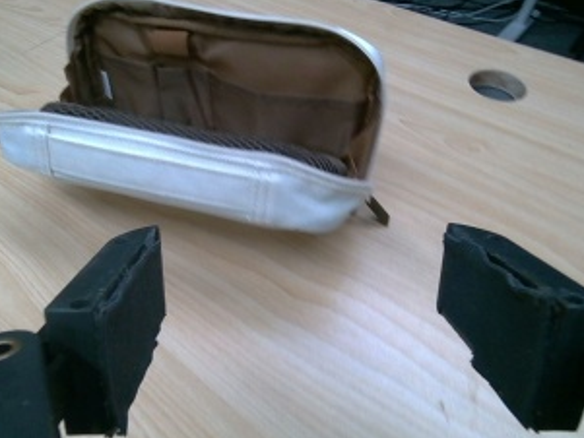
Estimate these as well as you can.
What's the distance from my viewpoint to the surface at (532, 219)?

Around 0.295 m

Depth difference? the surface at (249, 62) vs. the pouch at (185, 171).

Around 0.059 m

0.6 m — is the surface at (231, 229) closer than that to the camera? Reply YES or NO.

YES

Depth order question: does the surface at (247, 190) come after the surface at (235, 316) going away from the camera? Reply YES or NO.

NO

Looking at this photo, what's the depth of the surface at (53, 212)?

Around 0.280 m

